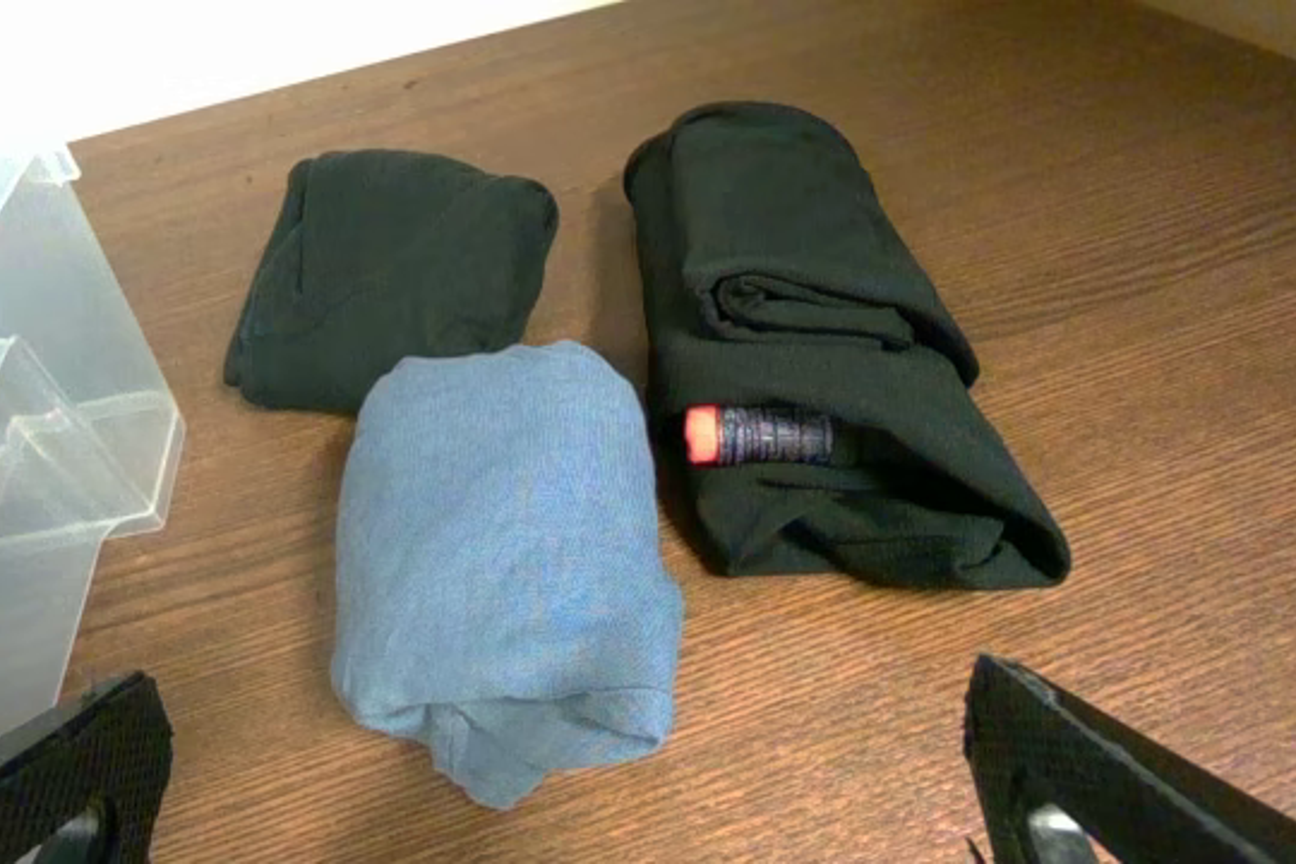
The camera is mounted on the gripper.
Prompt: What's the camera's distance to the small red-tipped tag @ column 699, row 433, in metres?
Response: 0.247

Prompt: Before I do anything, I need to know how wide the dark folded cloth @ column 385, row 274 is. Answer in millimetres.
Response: 109

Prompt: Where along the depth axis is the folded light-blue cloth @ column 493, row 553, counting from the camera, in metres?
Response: 0.193

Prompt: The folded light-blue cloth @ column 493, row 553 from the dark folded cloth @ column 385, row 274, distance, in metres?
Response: 0.146

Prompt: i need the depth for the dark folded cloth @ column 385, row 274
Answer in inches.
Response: 11.7

